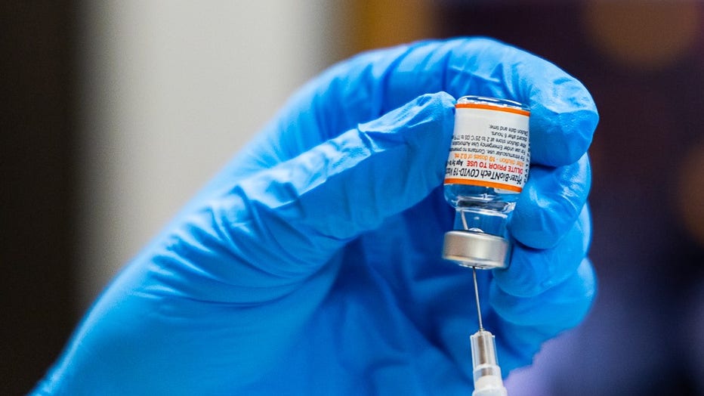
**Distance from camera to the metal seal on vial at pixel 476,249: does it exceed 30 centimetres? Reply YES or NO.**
NO

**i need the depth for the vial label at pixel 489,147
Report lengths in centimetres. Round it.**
Approx. 18 centimetres

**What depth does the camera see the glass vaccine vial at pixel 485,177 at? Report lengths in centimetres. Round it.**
Approx. 18 centimetres

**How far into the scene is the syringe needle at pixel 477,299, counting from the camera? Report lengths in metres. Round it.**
Approx. 0.20 metres

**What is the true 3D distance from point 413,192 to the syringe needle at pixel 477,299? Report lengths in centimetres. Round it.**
Approx. 3 centimetres

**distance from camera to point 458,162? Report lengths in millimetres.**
Approx. 187 millimetres

